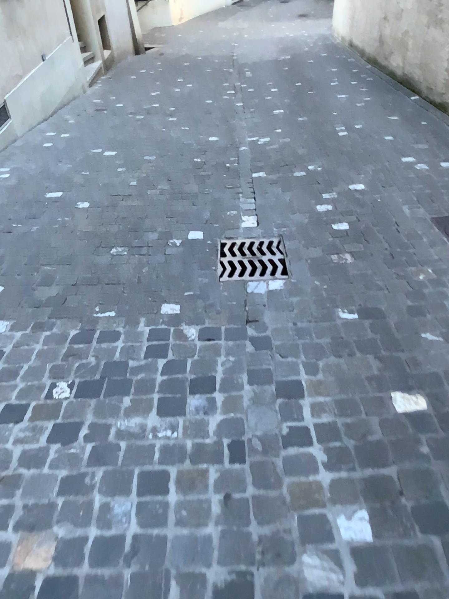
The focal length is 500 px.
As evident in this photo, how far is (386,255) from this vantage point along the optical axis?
2.61 m

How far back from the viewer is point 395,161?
3.89 metres

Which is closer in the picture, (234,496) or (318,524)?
(318,524)

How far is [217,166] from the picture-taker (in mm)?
4168

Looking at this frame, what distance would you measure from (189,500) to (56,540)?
37 cm

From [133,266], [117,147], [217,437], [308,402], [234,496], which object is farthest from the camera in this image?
[117,147]

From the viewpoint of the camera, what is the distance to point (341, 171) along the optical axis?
3.81 metres

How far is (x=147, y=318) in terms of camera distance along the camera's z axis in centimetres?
225

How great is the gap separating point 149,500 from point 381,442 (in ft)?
2.39

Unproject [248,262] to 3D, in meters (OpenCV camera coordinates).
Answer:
(0.13, -0.17, 2.68)

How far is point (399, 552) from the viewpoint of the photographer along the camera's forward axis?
1.25m

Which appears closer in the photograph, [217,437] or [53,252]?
[217,437]

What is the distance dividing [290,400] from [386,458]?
1.25 feet

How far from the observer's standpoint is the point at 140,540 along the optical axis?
1314 mm

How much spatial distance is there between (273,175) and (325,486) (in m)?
2.85

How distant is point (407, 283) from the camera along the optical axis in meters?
2.35

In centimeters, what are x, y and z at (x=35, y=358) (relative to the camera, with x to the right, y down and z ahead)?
(-77, 26, 203)

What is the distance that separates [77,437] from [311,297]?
121cm

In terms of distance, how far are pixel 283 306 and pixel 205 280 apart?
46 centimetres

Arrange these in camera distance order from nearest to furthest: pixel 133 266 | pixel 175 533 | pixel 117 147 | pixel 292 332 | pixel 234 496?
1. pixel 175 533
2. pixel 234 496
3. pixel 292 332
4. pixel 133 266
5. pixel 117 147

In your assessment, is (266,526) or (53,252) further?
(53,252)

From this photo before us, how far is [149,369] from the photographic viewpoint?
6.35 ft

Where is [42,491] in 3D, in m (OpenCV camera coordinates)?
(-0.53, 0.58, 1.46)
